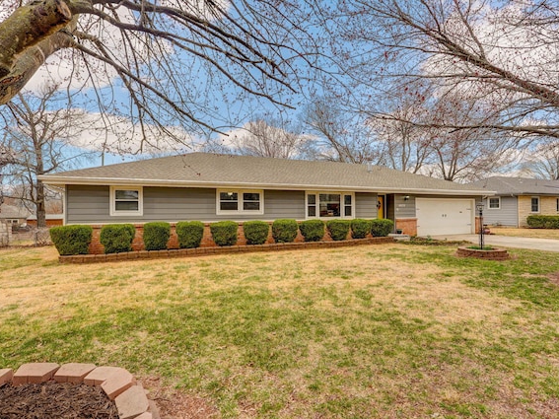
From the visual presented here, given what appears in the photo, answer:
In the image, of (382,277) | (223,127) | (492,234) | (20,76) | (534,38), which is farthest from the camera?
(492,234)

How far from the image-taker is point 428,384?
2453 millimetres

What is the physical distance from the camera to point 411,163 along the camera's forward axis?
27.7 m

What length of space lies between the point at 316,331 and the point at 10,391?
270cm

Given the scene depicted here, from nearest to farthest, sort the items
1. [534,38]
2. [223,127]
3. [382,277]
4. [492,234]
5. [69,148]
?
[223,127]
[534,38]
[382,277]
[69,148]
[492,234]

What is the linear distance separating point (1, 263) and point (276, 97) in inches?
394

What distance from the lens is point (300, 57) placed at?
11.8 ft

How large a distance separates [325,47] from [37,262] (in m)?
9.84

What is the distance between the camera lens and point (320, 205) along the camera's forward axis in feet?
42.6

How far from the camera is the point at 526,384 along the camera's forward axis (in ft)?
7.86

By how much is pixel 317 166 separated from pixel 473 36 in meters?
10.7

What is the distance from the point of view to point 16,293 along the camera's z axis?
564 cm

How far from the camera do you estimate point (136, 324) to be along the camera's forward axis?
3929 millimetres

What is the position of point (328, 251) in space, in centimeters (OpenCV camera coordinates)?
(173, 147, 1031)

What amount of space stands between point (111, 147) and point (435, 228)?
15110 mm

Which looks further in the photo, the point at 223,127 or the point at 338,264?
the point at 338,264

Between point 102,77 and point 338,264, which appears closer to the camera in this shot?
point 102,77

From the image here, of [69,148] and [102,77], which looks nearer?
[102,77]

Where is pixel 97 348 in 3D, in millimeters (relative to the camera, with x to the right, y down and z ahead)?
(-1913, 1465, 3261)

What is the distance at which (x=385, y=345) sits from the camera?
124 inches

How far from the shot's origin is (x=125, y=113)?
4211 millimetres

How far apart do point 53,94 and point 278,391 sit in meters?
5.36

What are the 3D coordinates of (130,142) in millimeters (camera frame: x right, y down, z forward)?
(-2068, -937, 4300)
